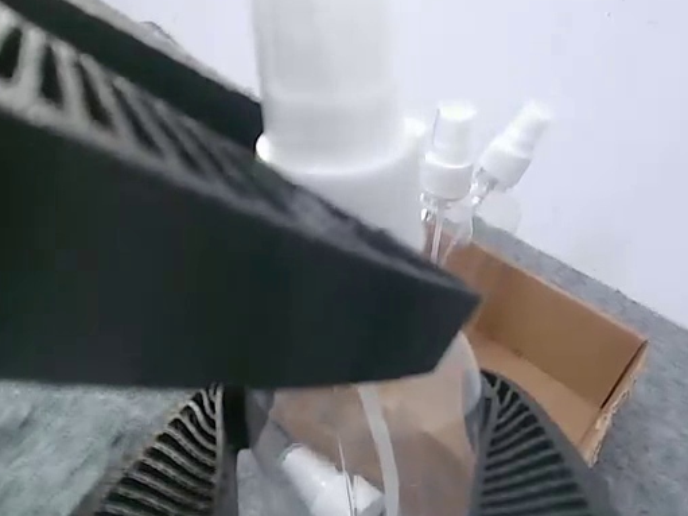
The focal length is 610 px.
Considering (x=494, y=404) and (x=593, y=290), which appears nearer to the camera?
(x=494, y=404)

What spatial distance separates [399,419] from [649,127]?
0.38 metres

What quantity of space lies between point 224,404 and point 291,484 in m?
0.02

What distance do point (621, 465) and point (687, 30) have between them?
271 mm

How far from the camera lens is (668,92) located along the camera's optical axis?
1.295 ft

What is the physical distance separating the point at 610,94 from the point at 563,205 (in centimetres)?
8.8

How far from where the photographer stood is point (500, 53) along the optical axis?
45.4cm

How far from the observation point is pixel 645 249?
0.44 metres

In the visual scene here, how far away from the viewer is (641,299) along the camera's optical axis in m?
0.45

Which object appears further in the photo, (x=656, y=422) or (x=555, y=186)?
(x=555, y=186)

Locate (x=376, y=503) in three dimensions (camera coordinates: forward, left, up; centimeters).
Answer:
(10.7, -0.6, -4.3)

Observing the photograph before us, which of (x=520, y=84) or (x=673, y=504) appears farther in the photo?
(x=520, y=84)

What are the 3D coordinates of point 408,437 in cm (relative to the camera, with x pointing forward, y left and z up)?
(10.3, -1.1, -3.0)

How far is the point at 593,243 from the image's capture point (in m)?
0.46

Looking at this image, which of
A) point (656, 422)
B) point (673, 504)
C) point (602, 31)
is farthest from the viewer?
point (602, 31)

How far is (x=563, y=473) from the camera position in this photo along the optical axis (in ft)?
0.29

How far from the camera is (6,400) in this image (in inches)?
10.32

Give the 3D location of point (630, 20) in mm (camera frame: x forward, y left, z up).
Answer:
(394, -190, 157)

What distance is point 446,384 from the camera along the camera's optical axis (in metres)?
0.10

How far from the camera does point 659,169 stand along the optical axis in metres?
0.41

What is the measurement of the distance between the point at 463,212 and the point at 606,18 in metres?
0.21

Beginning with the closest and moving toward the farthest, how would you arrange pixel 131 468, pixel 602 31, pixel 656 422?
pixel 131 468 < pixel 656 422 < pixel 602 31
